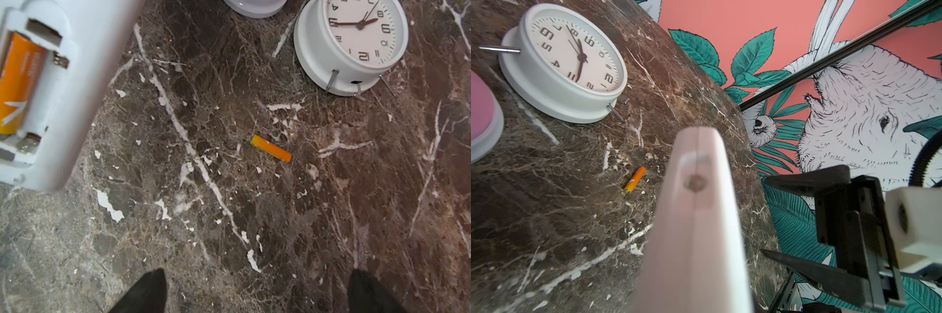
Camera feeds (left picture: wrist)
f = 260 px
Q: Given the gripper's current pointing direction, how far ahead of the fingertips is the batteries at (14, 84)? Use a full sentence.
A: The batteries at (14, 84) lie ahead of the gripper tips, along the gripper axis, by 1.7 inches.
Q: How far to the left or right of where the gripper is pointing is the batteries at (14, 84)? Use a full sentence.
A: The sideways correction needed to align the end effector with the batteries at (14, 84) is 3.7 inches to the left.
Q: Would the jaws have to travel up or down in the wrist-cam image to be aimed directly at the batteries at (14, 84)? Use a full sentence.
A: From the wrist cam's viewpoint, getting the tool on the batteries at (14, 84) means going up.
